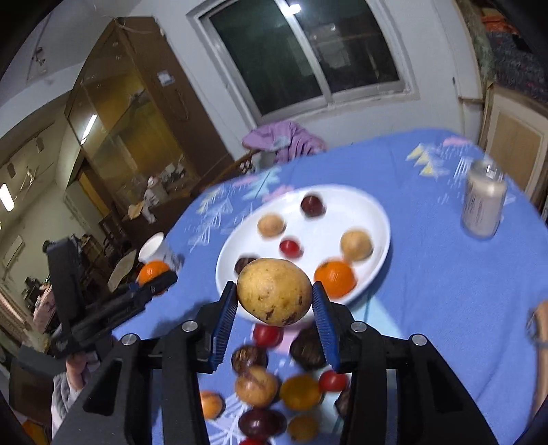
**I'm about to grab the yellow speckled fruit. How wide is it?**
4.4 centimetres

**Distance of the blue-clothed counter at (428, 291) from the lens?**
18.6 centimetres

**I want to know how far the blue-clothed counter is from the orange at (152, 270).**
32.2 centimetres

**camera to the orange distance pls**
21.9 centimetres

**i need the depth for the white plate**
26.0 centimetres

